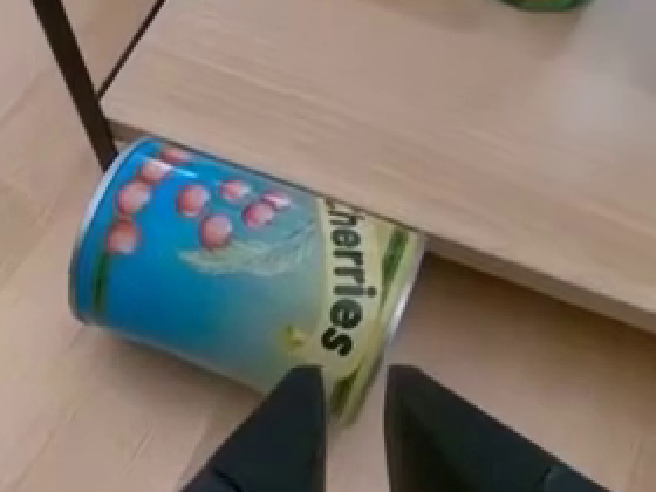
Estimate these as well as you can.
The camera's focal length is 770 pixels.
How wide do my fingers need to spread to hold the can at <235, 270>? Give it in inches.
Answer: 2.4
